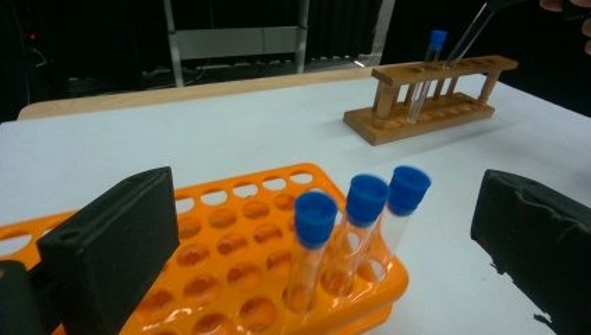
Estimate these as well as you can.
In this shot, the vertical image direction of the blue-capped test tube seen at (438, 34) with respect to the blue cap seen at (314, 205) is up.
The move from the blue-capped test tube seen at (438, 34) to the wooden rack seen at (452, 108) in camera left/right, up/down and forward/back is 7.0 centimetres right, 6.4 centimetres down and 10.4 centimetres forward.
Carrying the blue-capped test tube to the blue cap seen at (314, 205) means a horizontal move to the left in the frame.
